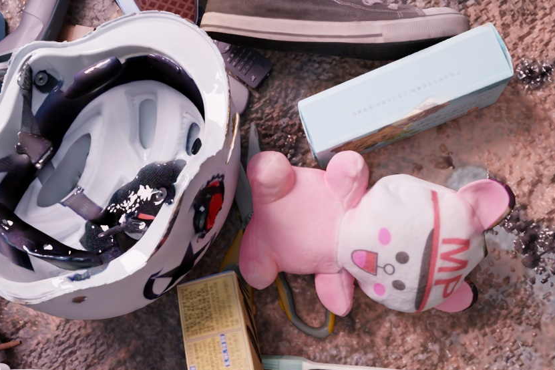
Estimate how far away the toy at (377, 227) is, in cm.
51.9
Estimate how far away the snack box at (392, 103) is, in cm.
53.7
